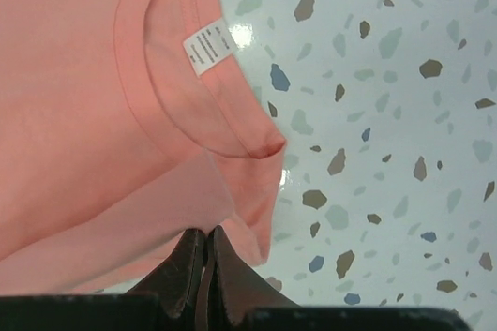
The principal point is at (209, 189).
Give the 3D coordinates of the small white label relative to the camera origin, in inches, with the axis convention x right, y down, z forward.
(0.1, -4.0, 10.3)
